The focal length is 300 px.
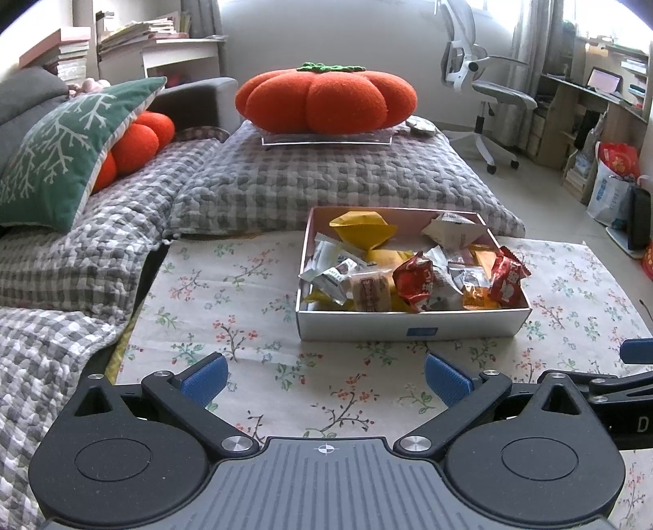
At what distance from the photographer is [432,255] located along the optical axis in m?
0.330

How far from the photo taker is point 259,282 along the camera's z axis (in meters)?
0.371

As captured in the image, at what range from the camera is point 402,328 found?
29.2 centimetres

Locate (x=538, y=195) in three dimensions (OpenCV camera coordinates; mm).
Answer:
(1173, -480, 1349)

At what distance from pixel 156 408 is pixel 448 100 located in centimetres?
242.4

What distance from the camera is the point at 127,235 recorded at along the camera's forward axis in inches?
14.14

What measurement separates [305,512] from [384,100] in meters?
0.554

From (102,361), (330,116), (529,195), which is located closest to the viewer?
(102,361)

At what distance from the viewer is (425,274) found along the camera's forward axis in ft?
0.924

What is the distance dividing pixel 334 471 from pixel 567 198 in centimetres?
203.0

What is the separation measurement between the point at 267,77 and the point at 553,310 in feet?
2.087

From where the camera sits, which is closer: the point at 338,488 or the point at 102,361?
the point at 338,488

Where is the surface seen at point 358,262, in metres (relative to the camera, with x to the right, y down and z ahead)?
(0.033, -0.021, 0.323)

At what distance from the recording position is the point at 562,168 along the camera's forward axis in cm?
170.3

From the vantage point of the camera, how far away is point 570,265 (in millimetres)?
404

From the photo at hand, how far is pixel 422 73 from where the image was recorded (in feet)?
5.593

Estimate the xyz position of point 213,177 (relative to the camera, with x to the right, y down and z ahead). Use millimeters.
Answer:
(-182, -166, 442)

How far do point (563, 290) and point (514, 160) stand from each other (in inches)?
65.73

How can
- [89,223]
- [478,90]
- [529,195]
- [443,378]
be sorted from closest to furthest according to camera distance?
1. [443,378]
2. [89,223]
3. [478,90]
4. [529,195]

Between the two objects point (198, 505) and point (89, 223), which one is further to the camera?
point (89, 223)

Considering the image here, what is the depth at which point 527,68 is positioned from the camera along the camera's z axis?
4.553ft

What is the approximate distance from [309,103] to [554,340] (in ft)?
1.647

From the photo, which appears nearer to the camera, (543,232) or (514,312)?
(514,312)
